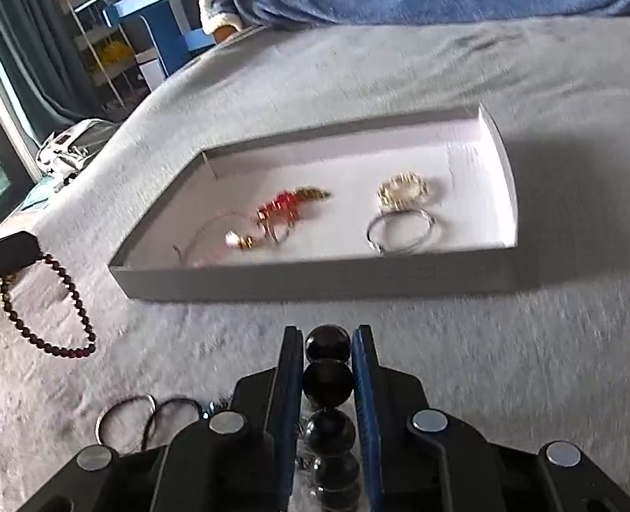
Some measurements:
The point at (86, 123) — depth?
Looks like 161.9 cm.
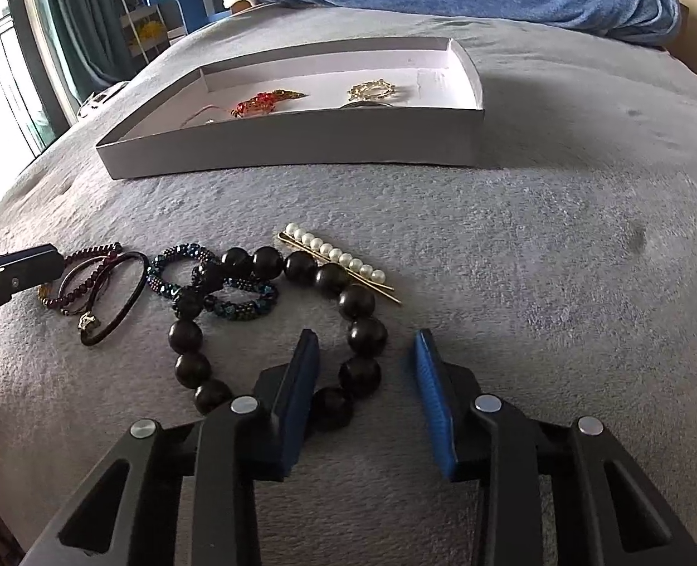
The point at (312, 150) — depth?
Looks like 19.0 cm.
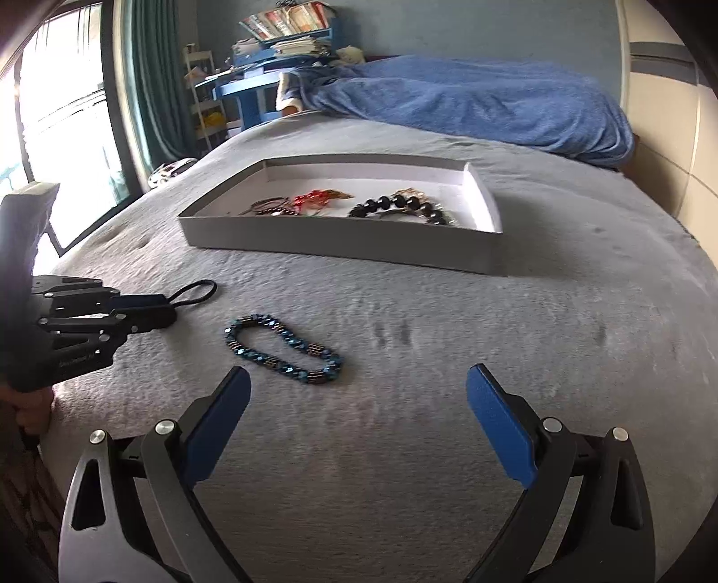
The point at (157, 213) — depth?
Looks like 33.8 cm.
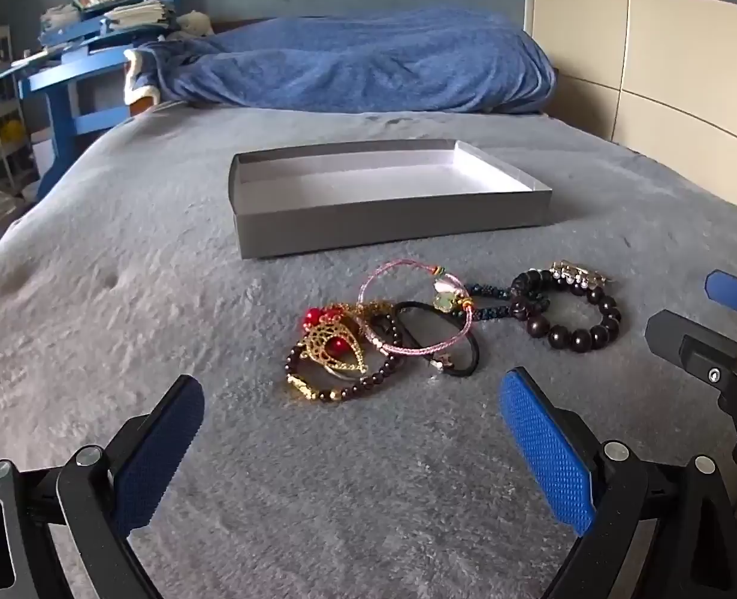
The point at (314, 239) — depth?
Looks like 26.5 cm.
